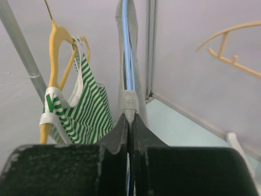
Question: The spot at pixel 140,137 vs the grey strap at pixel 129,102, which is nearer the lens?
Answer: It looks like the spot at pixel 140,137 is nearer.

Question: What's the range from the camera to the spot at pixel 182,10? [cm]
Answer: 51.6 centimeters or so.

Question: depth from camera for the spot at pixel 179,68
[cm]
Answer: 64.7 centimeters or so.

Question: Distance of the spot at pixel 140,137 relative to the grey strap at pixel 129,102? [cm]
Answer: 4.2 centimeters

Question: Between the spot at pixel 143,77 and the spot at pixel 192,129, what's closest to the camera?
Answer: Pretty sure it's the spot at pixel 192,129.

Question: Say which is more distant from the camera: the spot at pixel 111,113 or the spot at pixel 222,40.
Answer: It would be the spot at pixel 111,113.

